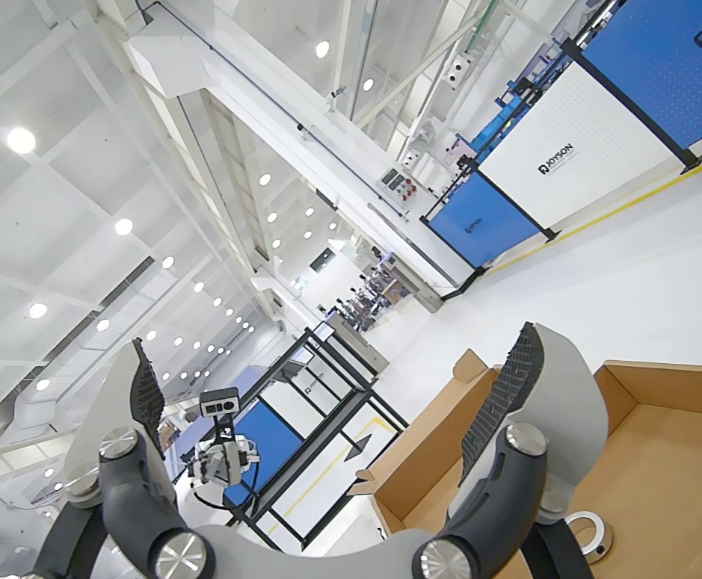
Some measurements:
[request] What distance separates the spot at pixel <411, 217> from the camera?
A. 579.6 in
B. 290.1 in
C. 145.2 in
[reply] C
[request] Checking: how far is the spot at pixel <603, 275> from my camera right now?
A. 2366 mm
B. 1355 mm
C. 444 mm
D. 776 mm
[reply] A
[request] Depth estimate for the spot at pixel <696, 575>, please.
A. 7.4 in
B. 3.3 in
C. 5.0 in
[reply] A
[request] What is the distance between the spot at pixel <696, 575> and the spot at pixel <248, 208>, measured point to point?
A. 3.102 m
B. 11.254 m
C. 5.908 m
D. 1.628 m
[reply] C
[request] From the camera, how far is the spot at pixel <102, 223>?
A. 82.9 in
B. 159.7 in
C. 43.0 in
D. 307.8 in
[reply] B
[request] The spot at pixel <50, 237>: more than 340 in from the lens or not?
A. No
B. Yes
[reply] A
